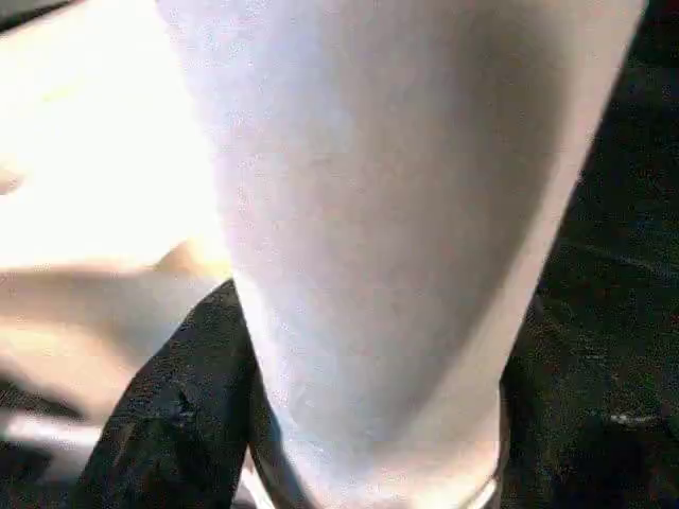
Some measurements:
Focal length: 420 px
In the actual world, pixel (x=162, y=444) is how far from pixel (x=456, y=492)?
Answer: Best guess: 54 mm.
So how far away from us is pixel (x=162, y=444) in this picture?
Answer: The depth is 60 mm.
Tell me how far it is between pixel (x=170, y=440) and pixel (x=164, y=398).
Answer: Looks like 7 mm.
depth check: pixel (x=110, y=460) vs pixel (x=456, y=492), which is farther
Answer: Pixel (x=456, y=492).
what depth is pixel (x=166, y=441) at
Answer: About 60 mm from the camera.
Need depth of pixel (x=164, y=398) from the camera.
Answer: 65 mm.
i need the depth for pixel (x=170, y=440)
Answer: 61 mm from the camera.
